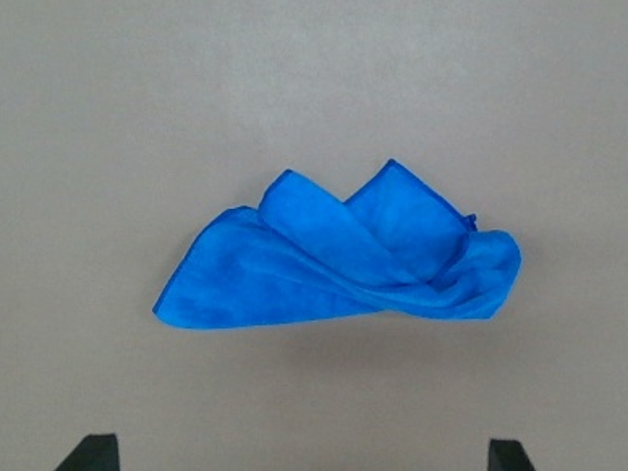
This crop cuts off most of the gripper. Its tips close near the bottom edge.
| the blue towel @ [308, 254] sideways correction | Left 0.022 m |
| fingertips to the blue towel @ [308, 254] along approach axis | 0.381 m |
